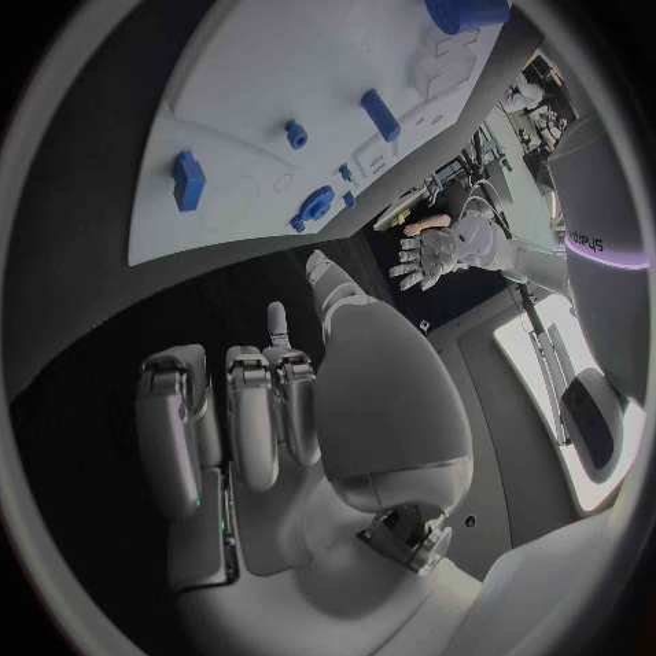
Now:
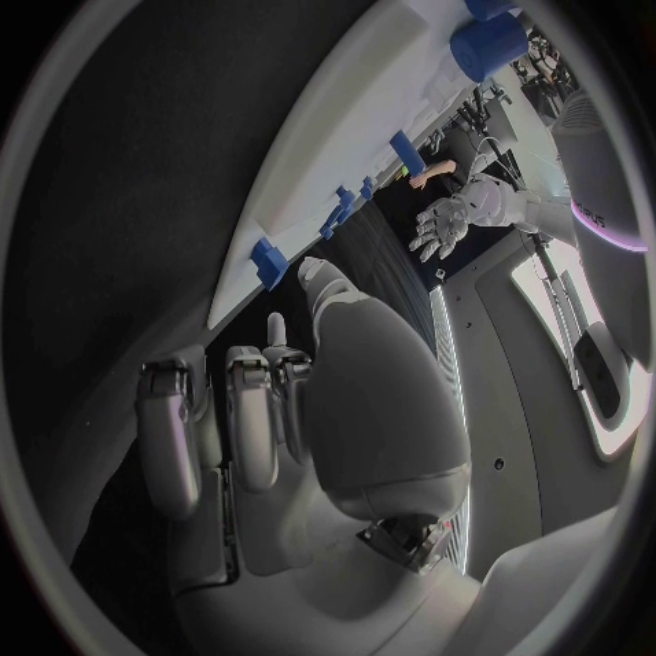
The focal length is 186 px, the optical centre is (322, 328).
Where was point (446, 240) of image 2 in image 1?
[430, 271]
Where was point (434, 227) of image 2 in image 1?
[418, 257]
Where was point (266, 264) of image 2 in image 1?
[182, 178]
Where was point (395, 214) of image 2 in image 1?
[387, 259]
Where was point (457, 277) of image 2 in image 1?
[441, 331]
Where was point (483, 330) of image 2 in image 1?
[462, 385]
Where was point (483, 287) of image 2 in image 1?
[465, 343]
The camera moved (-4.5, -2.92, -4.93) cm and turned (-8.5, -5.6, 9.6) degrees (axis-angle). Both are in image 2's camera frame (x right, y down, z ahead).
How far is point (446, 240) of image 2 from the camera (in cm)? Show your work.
In image 1: (430, 271)
Lens distortion: too large to triangulate
Estimated depth ≈ 38.7 cm
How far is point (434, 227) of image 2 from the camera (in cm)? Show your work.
In image 1: (418, 257)
Lens distortion: too large to triangulate
Estimated depth ≈ 40.2 cm
